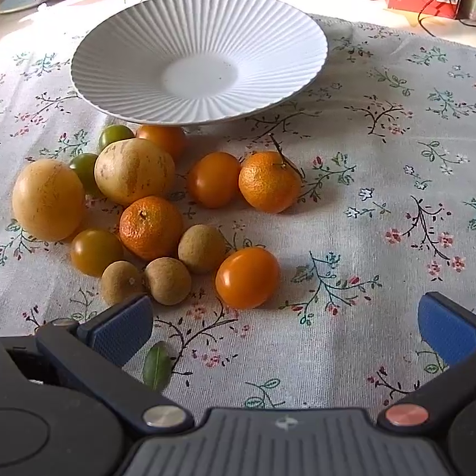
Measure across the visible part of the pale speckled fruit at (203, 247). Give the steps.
True size ≈ 2.6 cm
Opposite edges: (186, 265), (219, 232)
Size in the image = √((219 − 186)² + (265 − 232)²) = 47 px
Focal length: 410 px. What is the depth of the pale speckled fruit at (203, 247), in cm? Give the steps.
Distance = focal length × true size / size in the image = 410 × 2.6 / 47 = 22.7 cm
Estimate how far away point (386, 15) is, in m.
1.089
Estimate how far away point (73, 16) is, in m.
1.074
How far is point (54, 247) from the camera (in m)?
0.228
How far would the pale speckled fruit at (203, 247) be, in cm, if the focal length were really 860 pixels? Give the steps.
Distance = focal length × true size / size in the image = 860 × 2.6 / 47 = 47.6 cm
